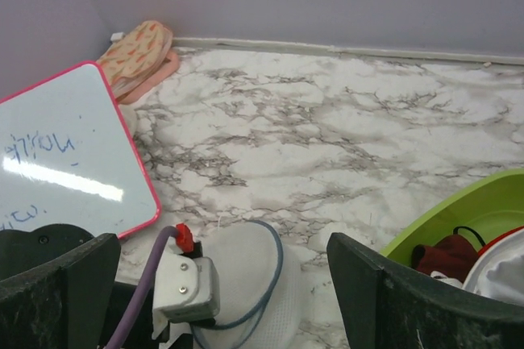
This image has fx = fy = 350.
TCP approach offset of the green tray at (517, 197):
17 centimeters
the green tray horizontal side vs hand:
Right
